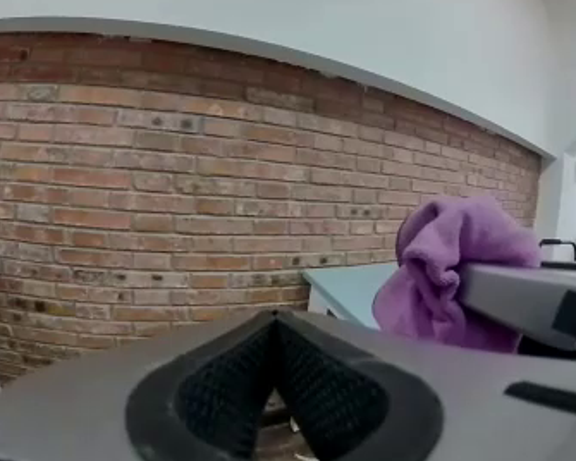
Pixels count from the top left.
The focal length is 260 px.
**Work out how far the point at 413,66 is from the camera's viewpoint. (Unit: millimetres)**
741 mm.

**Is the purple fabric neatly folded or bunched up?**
Bunched up

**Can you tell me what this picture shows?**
A close view from a gripper shows a purple cloth bunched up at the right, with a pale blue surface and a brick wall behind it.

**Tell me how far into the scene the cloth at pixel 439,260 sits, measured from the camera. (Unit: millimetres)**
129 mm.

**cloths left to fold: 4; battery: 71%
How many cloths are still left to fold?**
There are 4 cloths left to fold.

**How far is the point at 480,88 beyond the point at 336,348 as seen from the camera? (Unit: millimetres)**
831 mm.

